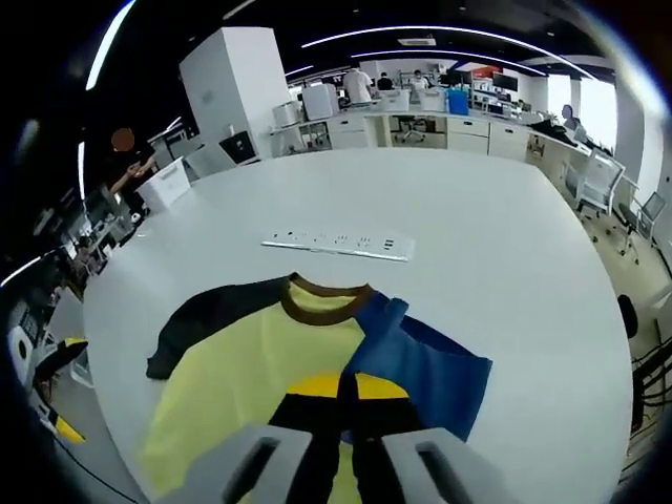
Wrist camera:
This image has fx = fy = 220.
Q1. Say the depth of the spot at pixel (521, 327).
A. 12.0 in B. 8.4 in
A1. B

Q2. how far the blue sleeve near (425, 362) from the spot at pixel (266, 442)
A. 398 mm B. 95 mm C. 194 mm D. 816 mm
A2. C

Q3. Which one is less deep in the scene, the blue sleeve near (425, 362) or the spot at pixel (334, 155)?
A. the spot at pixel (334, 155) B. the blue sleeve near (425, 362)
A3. B

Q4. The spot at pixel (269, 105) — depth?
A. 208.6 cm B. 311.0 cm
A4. A

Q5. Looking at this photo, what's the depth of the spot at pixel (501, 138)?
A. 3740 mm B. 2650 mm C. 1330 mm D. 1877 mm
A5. C

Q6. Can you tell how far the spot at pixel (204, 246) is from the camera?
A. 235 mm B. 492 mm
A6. B

